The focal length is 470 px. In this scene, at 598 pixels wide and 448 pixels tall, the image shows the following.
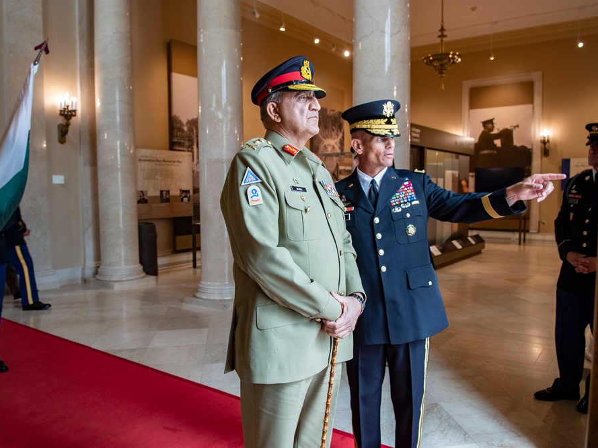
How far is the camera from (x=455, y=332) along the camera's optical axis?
16.4ft

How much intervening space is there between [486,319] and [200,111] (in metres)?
4.32

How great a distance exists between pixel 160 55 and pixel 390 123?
884 cm

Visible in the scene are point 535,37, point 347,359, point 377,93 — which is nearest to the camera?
point 347,359

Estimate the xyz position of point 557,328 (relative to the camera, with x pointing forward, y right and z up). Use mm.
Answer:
(3323, 1799, -731)

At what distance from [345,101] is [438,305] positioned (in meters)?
14.4

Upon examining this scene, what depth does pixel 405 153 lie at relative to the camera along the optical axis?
4070mm

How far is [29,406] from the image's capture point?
10.4 feet

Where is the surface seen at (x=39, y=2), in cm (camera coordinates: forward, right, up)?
(696, -386, 330)

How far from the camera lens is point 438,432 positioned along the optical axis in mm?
2856

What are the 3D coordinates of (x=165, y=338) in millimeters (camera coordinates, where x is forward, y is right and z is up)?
(4783, -1354, -1169)

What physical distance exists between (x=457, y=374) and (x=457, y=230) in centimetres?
731

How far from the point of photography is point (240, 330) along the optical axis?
168 cm

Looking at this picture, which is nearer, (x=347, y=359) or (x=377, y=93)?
(x=347, y=359)

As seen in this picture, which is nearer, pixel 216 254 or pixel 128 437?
pixel 128 437

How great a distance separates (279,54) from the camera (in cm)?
1311

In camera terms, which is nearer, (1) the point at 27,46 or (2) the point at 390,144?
(2) the point at 390,144

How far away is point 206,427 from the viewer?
289 centimetres

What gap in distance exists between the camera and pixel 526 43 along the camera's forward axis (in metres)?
14.5

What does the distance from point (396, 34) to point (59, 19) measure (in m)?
5.92

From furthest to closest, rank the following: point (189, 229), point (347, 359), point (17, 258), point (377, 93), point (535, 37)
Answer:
point (535, 37) → point (189, 229) → point (17, 258) → point (377, 93) → point (347, 359)

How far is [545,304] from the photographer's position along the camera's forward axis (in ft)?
20.4

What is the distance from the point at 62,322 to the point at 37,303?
33.2 inches
